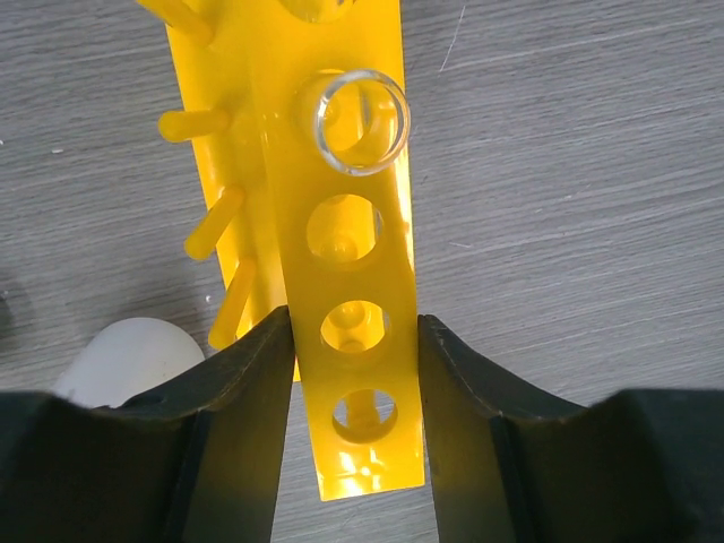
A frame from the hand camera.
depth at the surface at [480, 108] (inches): 8.1
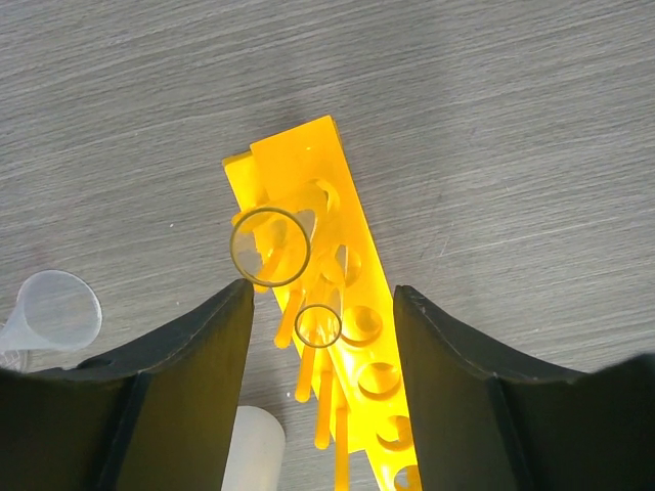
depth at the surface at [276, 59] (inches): 10.0
